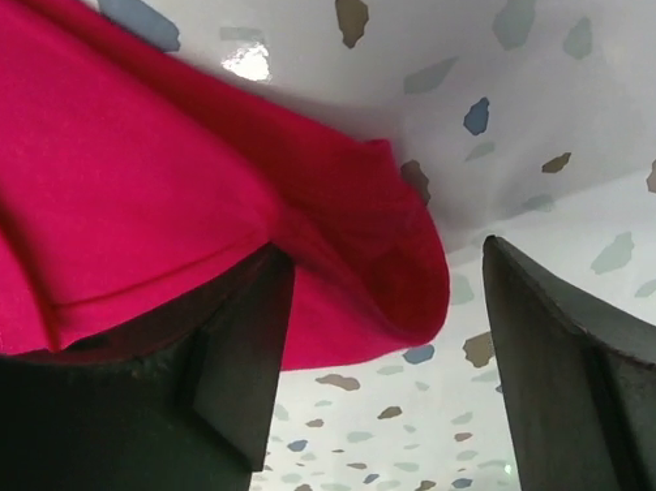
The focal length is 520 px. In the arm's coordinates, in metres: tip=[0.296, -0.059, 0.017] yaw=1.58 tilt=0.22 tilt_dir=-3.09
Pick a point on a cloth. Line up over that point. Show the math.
Cloth: pixel (125, 175)
Spot straight below the gripper: (387, 247)
Offset right in the image ≈ -0.069 m
Offset up in the image ≈ 0.026 m
Image right, in the arm's axes = (cos(yaw), sin(yaw)) = (cos(1.58), sin(1.58)) = (-0.009, 1.000)
Image up, in the arm's axes = (-sin(yaw), cos(yaw)) = (-1.000, -0.009)
Move = offset right × image right + offset up × image up = -0.069 × (-0.009, 1.000) + 0.026 × (-1.000, -0.009) = (-0.025, -0.069) m
New position = tip + move = (0.296, -0.059) + (-0.025, -0.069) = (0.271, -0.128) m
Distance to move = √((-0.025)² + (-0.069)²) = 0.073 m
Lined up before moving (within 0.02 m)? 0.073 ≥ 0.02, so no
